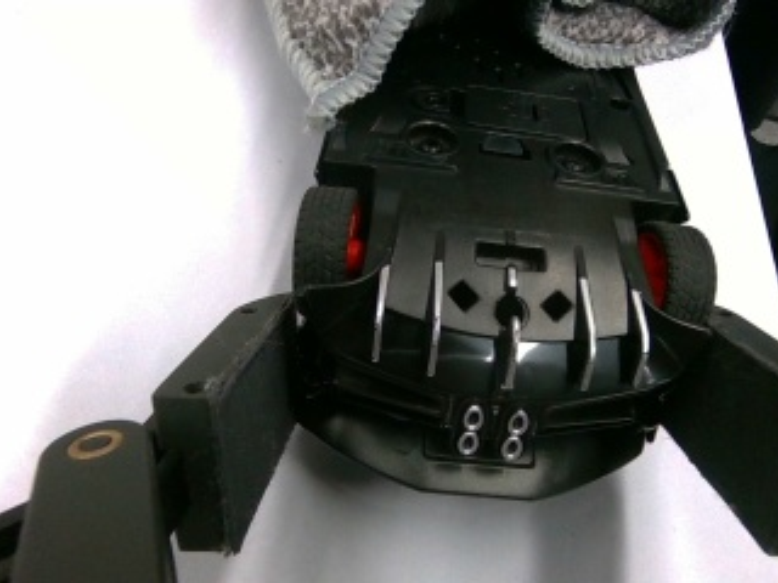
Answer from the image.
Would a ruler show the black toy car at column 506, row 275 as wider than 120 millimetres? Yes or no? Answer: no
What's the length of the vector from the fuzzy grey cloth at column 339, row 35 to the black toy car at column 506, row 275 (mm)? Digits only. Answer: 61
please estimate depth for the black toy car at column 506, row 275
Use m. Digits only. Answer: 0.075
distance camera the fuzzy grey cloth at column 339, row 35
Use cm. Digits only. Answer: 10.1
